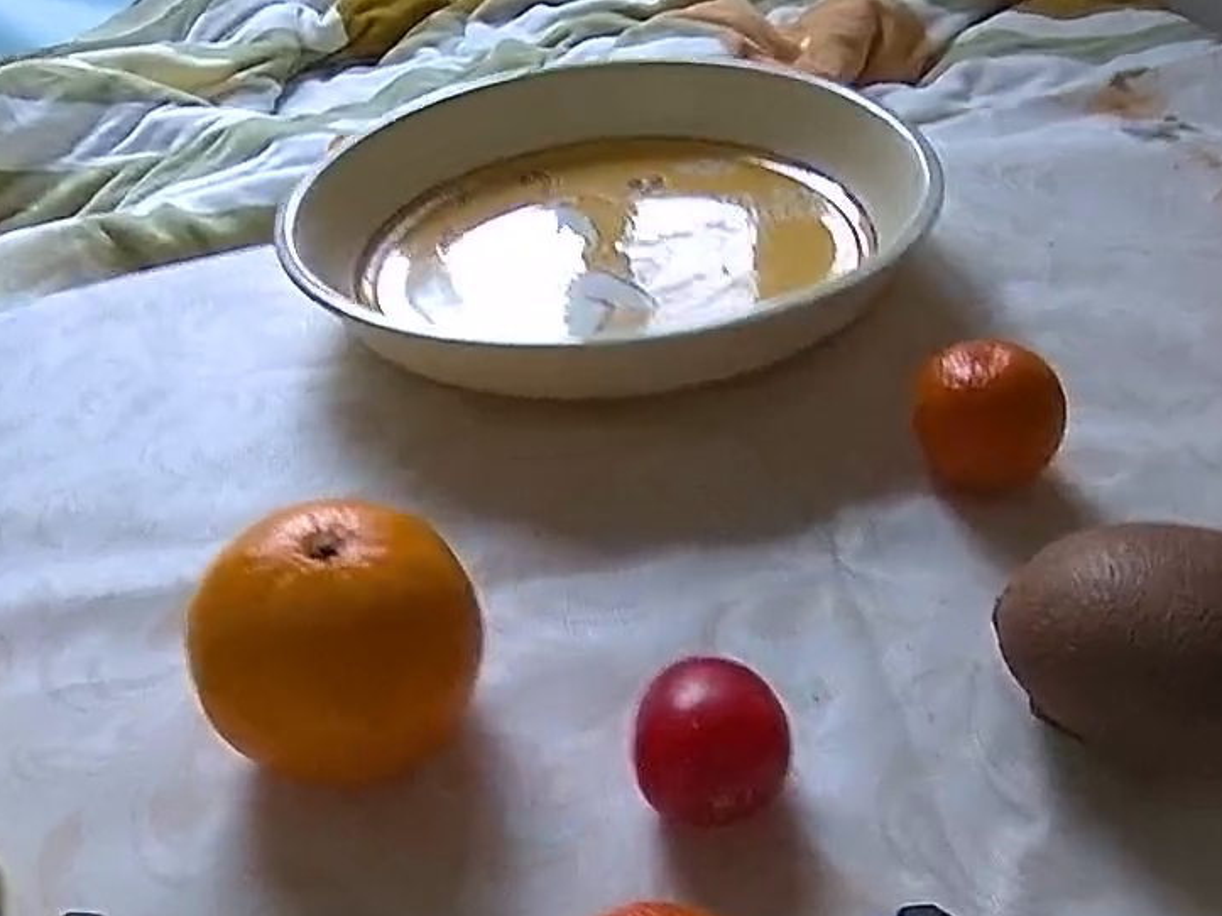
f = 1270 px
Prompt: Find the distance between the orange located at 330,629 and the camera.
Response: That's 221 mm.

Prompt: Is the small red fruit located at 715,744's width under 10 mm? Write 1 for yes and 0 for no.
Response: 0

Prompt: I'd like to know the width of the orange located at 330,629.
Response: About 55 mm across.

Prompt: Which one is farther, camera-wise: the small red fruit located at 715,744 or the bowl?
Response: It would be the bowl.

